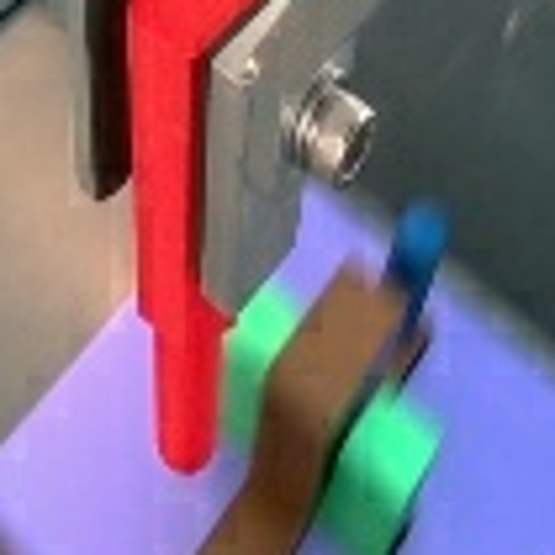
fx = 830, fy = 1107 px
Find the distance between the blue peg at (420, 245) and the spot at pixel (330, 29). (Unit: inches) About 11.3in apart.
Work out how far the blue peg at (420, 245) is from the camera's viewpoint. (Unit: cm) It's 39.0cm away.
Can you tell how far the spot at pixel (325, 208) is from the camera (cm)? 48.4cm from the camera.
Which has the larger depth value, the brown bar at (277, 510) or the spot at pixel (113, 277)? It's the spot at pixel (113, 277).
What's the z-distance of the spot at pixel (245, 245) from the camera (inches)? About 5.2in.
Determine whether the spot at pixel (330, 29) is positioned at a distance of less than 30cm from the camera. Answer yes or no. yes
